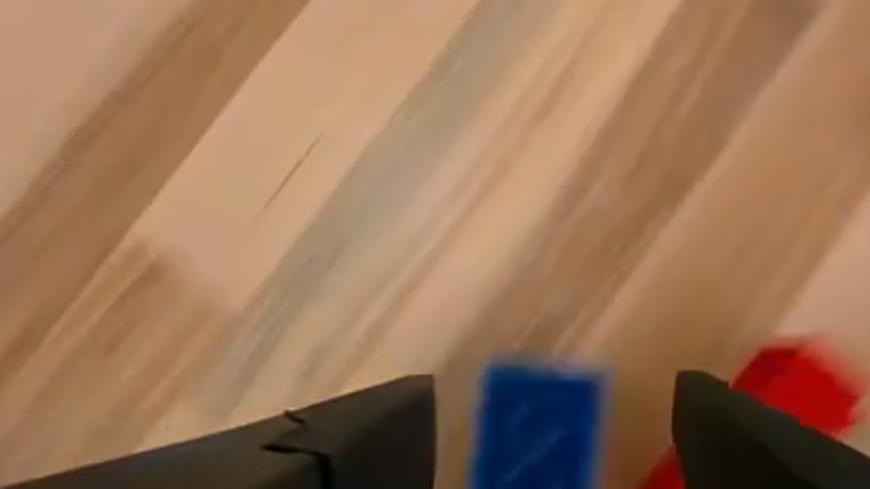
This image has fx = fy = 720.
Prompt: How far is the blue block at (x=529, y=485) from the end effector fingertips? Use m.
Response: About 0.091 m.

